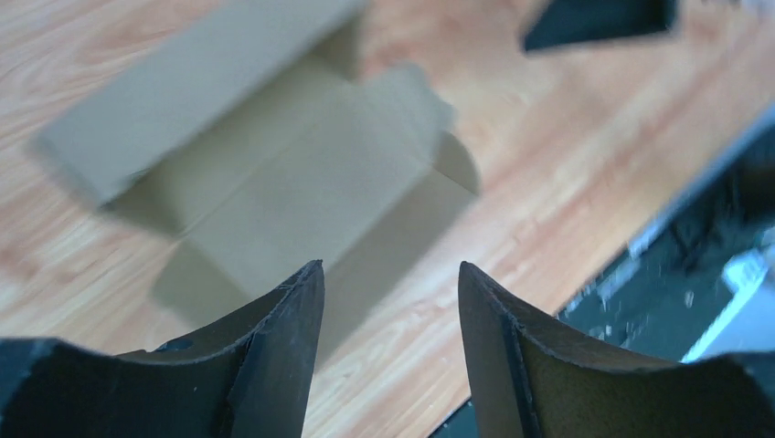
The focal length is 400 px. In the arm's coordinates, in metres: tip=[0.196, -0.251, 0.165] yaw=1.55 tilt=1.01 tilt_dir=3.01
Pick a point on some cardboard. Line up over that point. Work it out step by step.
Cardboard: pixel (286, 164)
Where the gripper would land: (351, 266)
Error right in the picture ≈ -0.053 m
Error up in the picture ≈ 0.075 m
Picture right, in the arm's axes = (cos(yaw), sin(yaw)) = (cos(1.55), sin(1.55)) = (0.021, 1.000)
Picture up, in the arm's axes = (-sin(yaw), cos(yaw)) = (-1.000, 0.021)
Move = error right × picture right + error up × picture up = -0.053 × (0.021, 1.000) + 0.075 × (-1.000, 0.021) = (-0.076, -0.051) m
Goal = tip + move = (0.196, -0.251) + (-0.076, -0.051) = (0.120, -0.302) m
Length of the move = √((-0.076)² + (-0.051)²) = 0.092 m
Lined up to begin with (within 0.02 m)? 0.092 ≥ 0.02, so no
